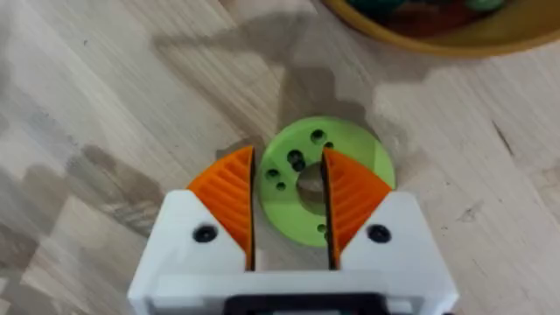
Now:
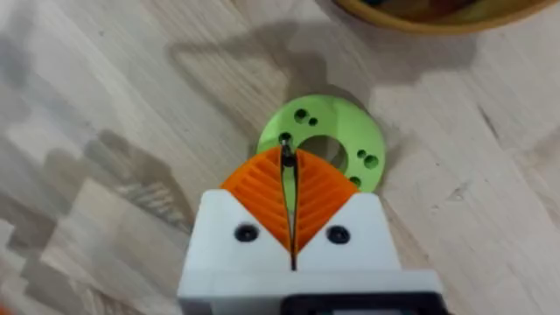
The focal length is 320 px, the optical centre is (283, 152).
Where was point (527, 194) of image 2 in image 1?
[543, 215]
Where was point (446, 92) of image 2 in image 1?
[458, 106]
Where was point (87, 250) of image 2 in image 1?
[72, 271]
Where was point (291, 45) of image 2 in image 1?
[290, 56]
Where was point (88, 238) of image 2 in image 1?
[73, 259]
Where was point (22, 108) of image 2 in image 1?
out of view
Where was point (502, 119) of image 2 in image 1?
[518, 135]
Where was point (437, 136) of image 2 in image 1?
[447, 154]
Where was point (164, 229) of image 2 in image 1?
hidden
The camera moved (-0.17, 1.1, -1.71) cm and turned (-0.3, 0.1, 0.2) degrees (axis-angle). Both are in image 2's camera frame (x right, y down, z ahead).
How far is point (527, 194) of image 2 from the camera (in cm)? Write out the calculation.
Match in image 1: (543, 215)
Lens distortion: small
With the camera's turn undone = (543, 215) rotated by (0.3, -0.1, -0.2) degrees = (542, 212)
Parallax in y = 212 - 194 = 18 px
Pixels from centre = 212 - 152 = 60 px
Depth = (focal length × move down - pixels from centre × move ahead) / parallax = (320 × 1.1 - 60 × (-1.71)) / 18 = (352 - (-102.6)) / 18 = 454.6 / 18 = 25.3 cm
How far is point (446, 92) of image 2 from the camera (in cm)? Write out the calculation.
Match in image 1: (458, 106)
Lens distortion: small
With the camera's turn undone = (458, 106) rotated by (0.3, -0.1, -0.2) degrees = (457, 104)
Parallax in y = 104 - 92 = 12 px
Pixels from centre = 104 - 152 = -48 px
Depth = (focal length × move down - pixels from centre × move ahead) / parallax = (320 × 1.1 - (-48) × (-1.71)) / 12 = (352 - 82.08) / 12 = 269.92 / 12 = 22.5 cm
